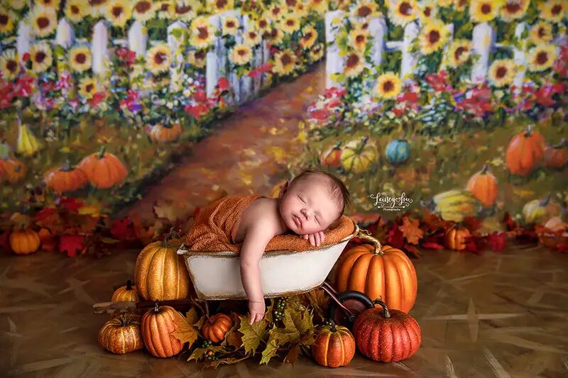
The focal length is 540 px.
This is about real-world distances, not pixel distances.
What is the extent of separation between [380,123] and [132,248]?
1805 mm

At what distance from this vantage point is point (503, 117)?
3555 millimetres

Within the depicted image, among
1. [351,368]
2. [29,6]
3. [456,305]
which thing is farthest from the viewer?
[29,6]

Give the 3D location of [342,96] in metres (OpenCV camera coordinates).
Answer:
(0.39, -0.61, 3.56)

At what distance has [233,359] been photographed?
2.00m

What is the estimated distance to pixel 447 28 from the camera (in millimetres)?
3471

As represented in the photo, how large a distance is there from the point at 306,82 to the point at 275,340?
2.00 metres

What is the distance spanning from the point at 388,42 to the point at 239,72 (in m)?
0.98

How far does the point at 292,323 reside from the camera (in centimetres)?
205

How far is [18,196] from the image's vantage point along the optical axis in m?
3.61

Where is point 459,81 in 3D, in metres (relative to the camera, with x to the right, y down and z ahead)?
(1.14, -0.70, 3.54)

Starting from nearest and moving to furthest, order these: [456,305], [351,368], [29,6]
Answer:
[351,368], [456,305], [29,6]

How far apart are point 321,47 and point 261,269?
1969 millimetres

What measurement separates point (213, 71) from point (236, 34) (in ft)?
0.91

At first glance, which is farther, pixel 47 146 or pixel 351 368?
pixel 47 146

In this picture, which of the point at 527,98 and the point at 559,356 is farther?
the point at 527,98

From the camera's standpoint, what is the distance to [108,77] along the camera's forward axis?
349cm

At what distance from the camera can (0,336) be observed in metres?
2.22

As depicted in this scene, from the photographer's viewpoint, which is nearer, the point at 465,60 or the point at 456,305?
the point at 456,305

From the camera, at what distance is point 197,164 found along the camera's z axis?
361cm

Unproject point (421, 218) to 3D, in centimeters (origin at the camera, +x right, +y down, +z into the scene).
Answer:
(93, 20, 366)

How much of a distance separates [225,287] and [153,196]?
1.74 m

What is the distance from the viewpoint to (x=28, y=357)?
6.77 feet
